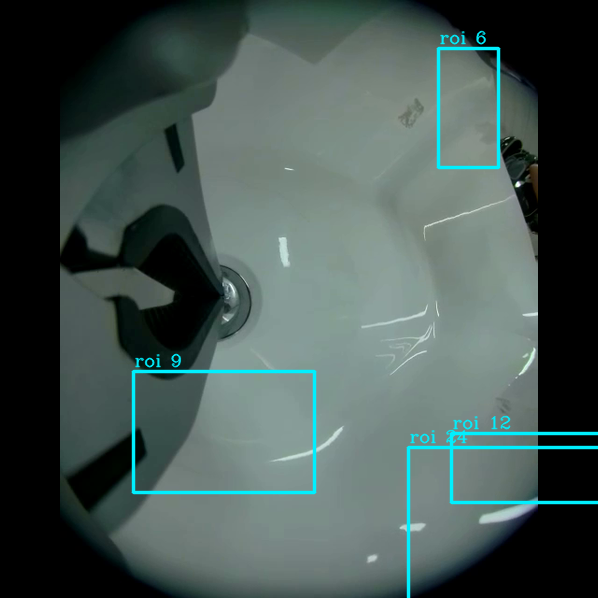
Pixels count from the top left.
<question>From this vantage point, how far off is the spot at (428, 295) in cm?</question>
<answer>33.4cm.</answer>
